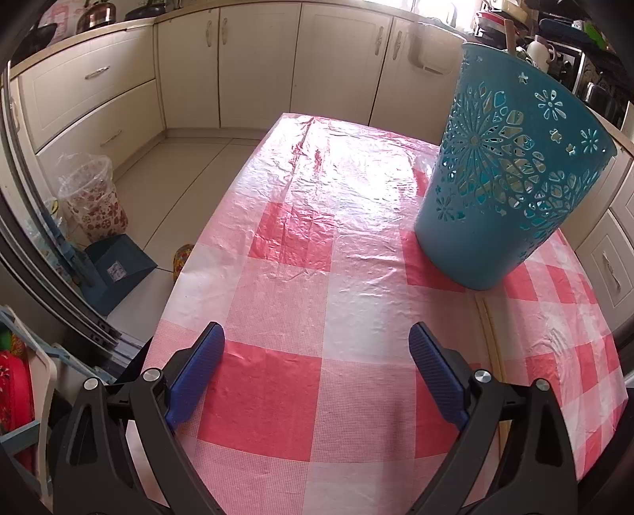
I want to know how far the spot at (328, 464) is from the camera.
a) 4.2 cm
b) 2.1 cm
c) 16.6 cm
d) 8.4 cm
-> d
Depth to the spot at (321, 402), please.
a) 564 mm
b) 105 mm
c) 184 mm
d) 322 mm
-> b
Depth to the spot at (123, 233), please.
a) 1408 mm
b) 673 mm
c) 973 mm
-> b
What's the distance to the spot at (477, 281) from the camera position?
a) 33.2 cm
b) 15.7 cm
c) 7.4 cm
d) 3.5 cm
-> b
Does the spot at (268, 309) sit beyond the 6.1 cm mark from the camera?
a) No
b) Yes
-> b
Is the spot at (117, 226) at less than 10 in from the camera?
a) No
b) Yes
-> a
